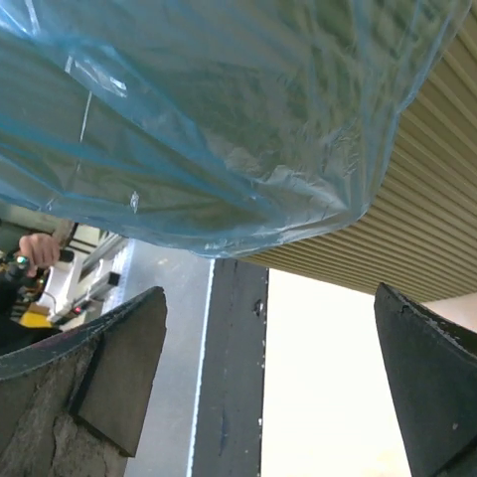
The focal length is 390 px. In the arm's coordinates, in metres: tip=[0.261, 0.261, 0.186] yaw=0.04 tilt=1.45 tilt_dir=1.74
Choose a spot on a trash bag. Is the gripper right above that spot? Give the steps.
Trash bag: pixel (214, 128)
Where the gripper would land: (470, 362)
Gap right in the picture ≈ 0.039 m (as if seen from straight overhead; perspective puts the point's pixel left of the landing spot)
Gap up in the picture ≈ 0.019 m
Picture right, in the arm's axes = (cos(yaw), sin(yaw)) = (cos(0.04), sin(0.04)) = (0.999, 0.040)
Picture up, in the arm's axes = (-sin(yaw), cos(yaw)) = (-0.040, 0.999)
Move = gap right × picture right + gap up × picture up = 0.039 × (0.999, 0.040) + 0.019 × (-0.040, 0.999) = (0.038, 0.021) m
Goal = tip + move = (0.261, 0.261) + (0.038, 0.021) = (0.299, 0.282) m
Length of the move = √(0.038² + 0.021²) = 0.043 m
Lined up (within 0.02 m)? 0.043 ≥ 0.02, so no
